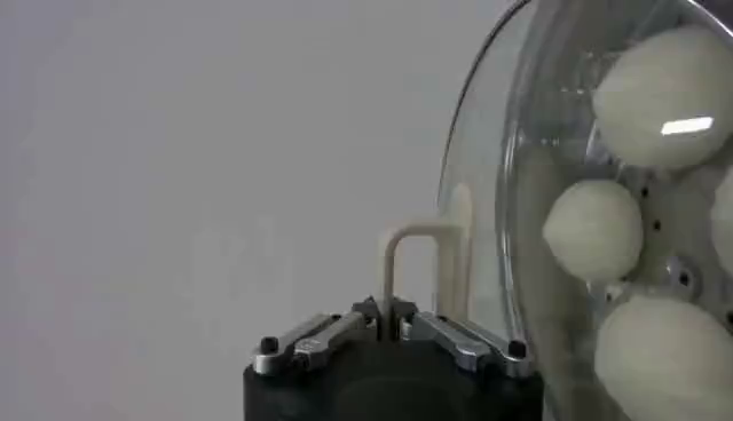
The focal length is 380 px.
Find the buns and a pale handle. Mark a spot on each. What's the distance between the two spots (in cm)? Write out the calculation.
Buns: pixel (591, 230), depth ≈ 25.6 cm
Pale handle: pixel (418, 257), depth ≈ 53.3 cm
Difference across the image ≈ 9.4 cm
Depth difference = 53.3 − 25.6 = 27.7 cm
Straight-line distance = √(difference across the image² + depth difference²) = √(9.4² + 27.7²) = 29.3 cm
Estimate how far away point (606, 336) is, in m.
0.224
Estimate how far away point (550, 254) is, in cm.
30.2
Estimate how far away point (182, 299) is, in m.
0.532
